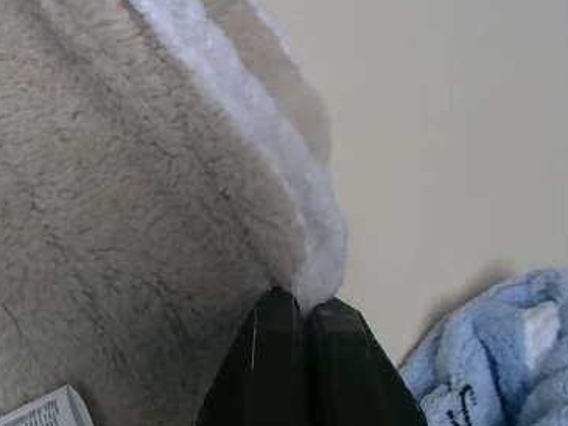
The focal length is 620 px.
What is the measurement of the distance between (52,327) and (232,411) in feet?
0.179

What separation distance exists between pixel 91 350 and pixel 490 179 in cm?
15.9

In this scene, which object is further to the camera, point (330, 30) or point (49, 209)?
point (330, 30)

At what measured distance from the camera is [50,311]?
0.124 meters

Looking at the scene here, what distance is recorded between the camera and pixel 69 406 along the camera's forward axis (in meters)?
0.118

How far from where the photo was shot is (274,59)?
163mm

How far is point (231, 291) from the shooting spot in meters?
0.136

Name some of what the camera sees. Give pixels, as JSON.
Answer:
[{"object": "light blue towel", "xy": [553, 401]}]

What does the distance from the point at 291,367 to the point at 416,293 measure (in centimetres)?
11.1

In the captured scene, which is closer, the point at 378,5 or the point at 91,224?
the point at 91,224

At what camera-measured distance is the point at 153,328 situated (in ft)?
0.433

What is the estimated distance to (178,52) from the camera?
14.0 centimetres

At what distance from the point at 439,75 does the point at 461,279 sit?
0.070m

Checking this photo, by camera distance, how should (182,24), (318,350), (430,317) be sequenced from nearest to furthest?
(318,350) < (182,24) < (430,317)

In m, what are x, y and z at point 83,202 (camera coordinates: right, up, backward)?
(-0.043, 0.002, -0.131)

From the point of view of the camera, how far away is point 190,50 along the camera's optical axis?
142 mm

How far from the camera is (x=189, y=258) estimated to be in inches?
5.34

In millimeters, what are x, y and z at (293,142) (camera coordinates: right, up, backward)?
(2, 17, -151)
